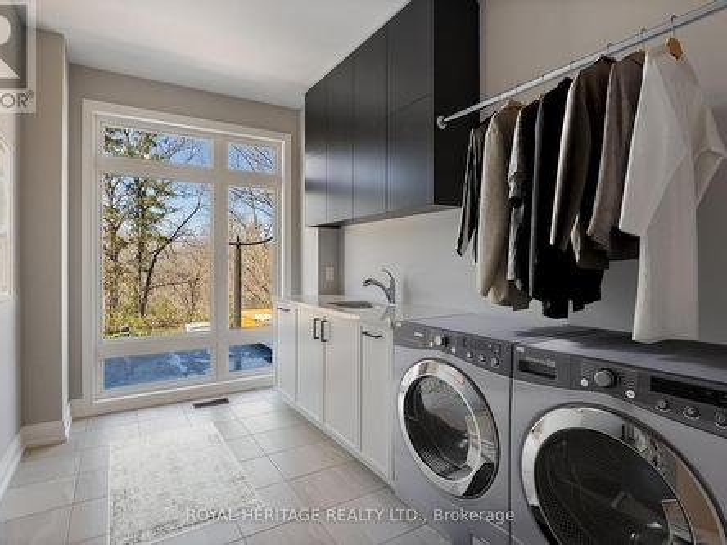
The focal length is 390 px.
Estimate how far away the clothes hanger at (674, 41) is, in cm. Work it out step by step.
Opposite edges: (675, 15), (675, 58)
Physical size ≈ 13.1 cm
Size in the image = 58 − 15 = 43 px
Depth = focal length × physical size ÷ size in the image = 390 × 13.1 ÷ 43 = 118.8 cm
